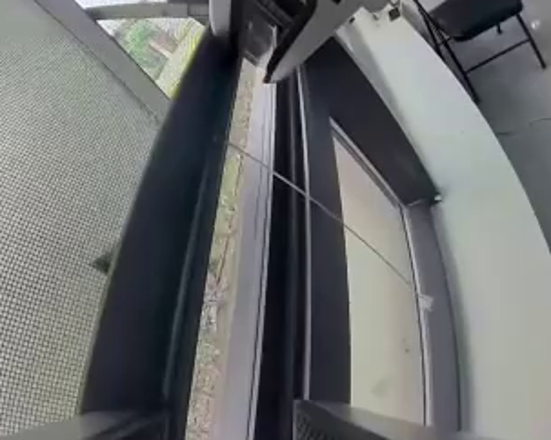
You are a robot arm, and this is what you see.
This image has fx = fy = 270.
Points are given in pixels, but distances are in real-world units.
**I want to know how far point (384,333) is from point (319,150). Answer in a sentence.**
It comes to 0.622 metres.

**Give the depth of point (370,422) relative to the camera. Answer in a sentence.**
It's about 0.062 metres away.

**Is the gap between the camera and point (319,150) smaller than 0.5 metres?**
Yep

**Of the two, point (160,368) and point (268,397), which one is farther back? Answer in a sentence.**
I'd go with point (268,397).

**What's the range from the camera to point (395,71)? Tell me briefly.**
Approximately 1.308 metres.

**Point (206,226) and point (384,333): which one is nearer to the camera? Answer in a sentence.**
The nearer one is point (206,226).

